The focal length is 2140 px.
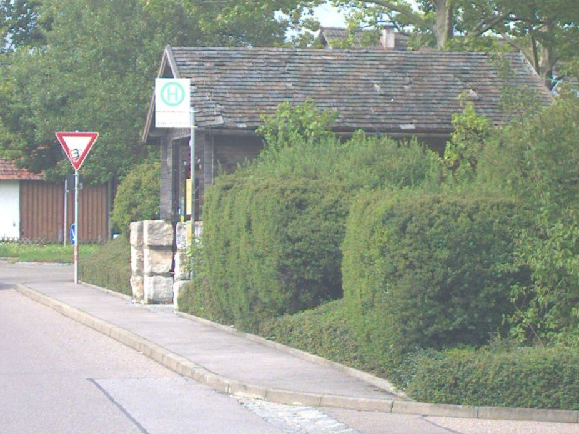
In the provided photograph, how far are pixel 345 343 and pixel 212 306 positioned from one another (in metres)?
8.38

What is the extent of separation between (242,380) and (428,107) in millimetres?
12468

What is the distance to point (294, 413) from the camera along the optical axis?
55.1 feet

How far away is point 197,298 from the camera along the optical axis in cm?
2925

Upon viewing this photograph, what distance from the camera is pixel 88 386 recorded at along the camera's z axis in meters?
19.2

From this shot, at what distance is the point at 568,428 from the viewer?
15.4 metres

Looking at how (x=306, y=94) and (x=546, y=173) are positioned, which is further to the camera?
(x=306, y=94)

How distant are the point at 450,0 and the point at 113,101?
24.7 ft

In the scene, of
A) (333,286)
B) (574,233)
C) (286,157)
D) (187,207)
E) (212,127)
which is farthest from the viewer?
(187,207)

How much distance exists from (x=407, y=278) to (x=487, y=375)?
3.91 ft

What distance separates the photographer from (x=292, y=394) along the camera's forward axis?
17.4 meters

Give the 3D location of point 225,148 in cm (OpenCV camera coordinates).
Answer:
(-89, -94, 2955)

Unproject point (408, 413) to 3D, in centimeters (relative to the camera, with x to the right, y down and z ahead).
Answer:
(91, 149, 1634)

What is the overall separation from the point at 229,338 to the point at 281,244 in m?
1.99

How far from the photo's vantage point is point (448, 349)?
1660 centimetres

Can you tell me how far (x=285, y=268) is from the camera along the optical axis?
22300mm

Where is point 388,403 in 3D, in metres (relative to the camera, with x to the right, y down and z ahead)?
(0.76, 1.42, 16.51)

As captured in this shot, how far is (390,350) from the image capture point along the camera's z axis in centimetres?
1773

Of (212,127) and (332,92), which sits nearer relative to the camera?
(212,127)

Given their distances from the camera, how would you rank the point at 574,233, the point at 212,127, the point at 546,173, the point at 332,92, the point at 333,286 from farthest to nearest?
1. the point at 332,92
2. the point at 212,127
3. the point at 333,286
4. the point at 546,173
5. the point at 574,233

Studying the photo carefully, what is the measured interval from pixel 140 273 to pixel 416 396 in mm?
19914

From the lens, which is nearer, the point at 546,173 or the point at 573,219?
the point at 573,219

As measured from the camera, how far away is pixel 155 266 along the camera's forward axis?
34.0 m
